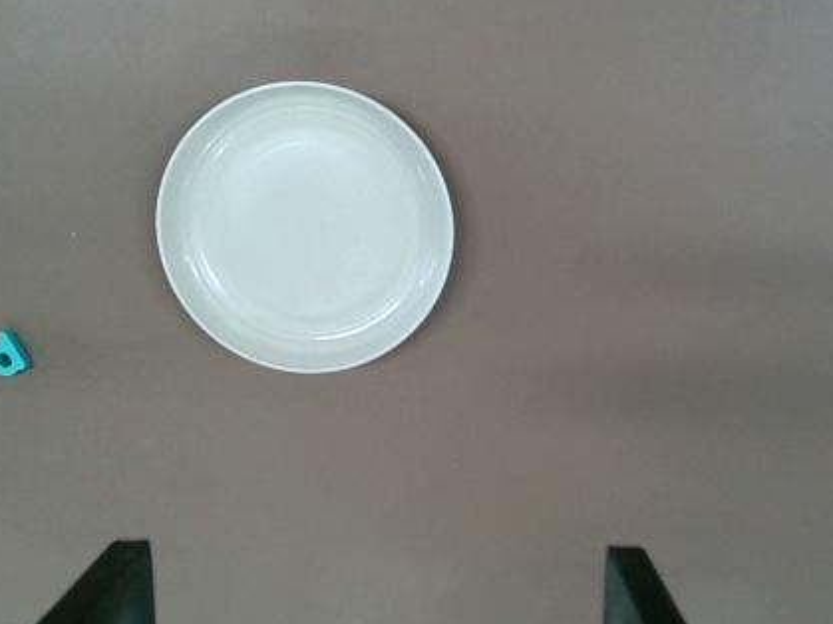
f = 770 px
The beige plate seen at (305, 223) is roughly 20.0 centimetres across.
